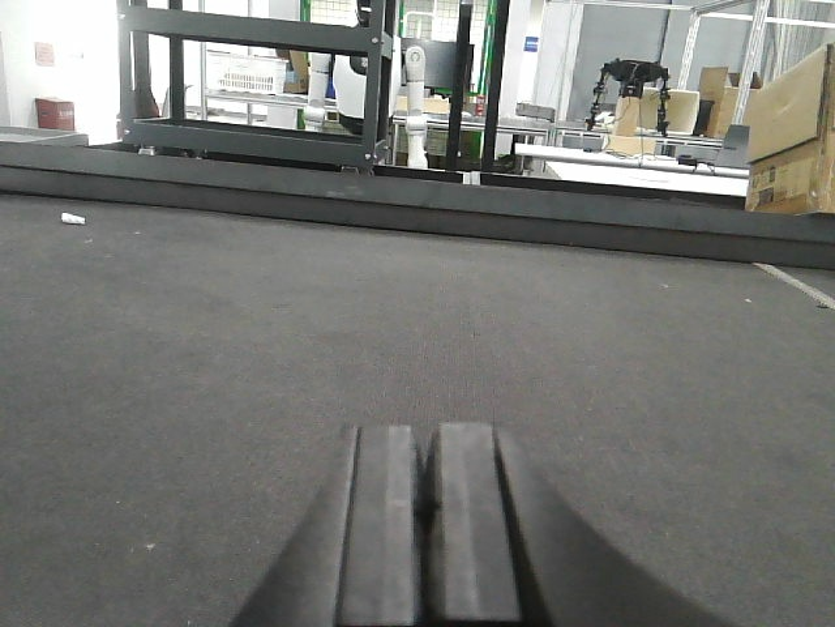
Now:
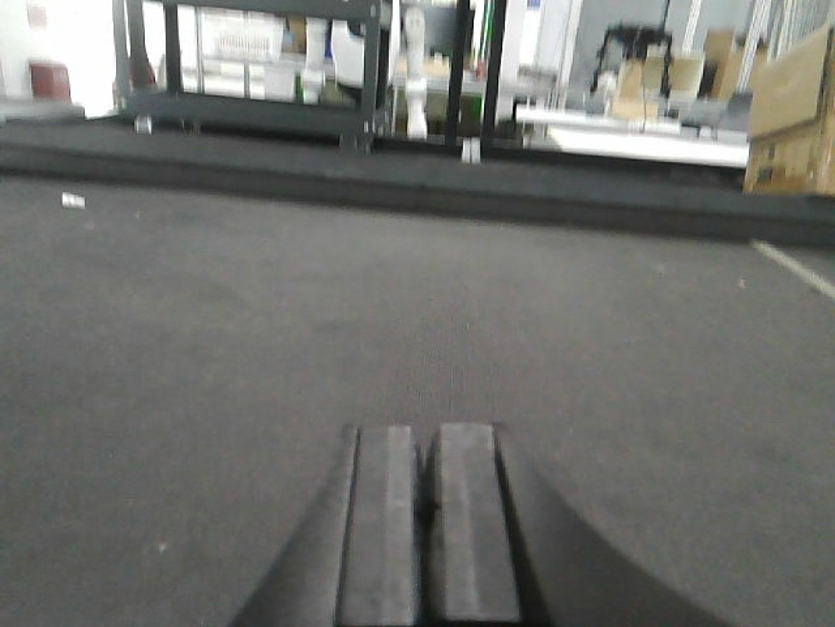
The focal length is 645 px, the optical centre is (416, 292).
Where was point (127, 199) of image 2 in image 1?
[127, 218]
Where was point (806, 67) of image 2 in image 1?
[806, 89]
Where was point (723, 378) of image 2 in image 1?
[736, 387]
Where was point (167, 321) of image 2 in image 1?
[163, 329]
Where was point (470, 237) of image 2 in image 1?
[472, 255]
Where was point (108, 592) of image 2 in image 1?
[91, 591]
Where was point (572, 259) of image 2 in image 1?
[576, 276]
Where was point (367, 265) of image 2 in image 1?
[368, 280]
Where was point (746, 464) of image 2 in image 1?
[766, 470]
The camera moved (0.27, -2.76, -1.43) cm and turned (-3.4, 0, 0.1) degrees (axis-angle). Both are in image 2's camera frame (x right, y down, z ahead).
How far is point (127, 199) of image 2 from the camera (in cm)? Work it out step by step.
In image 1: (127, 218)
Lens distortion: small
Corrected for the turn = (127, 218) rotated by (3.4, 0, -0.1) degrees = (124, 179)
Disparity in y = 179 - 199 = -20 px
Pixels from centre = 179 - 292 = -113 px
Depth = (focal length × move down - pixels from centre × move ahead) / disparity = (645 × (-2.76) - (-113) × (-1.43)) / (-20) = (-1780.2 - 161.59) / (-20) = -1941.79 / (-20) = 97.1 cm
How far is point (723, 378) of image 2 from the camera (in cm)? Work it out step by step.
In image 1: (736, 387)
Lens distortion: small
Corrected for the turn = (736, 387) rotated by (3.4, 0, -0.1) degrees = (734, 348)
Disparity in y = 348 - 378 = -30 px
Pixels from centre = 348 - 292 = 56 px
Depth = (focal length × move down - pixels from centre × move ahead) / disparity = (645 × (-2.76) - 56 × (-1.43)) / (-30) = (-1780.2 - (-80.08)) / (-30) = -1700.12 / (-30) = 56.7 cm
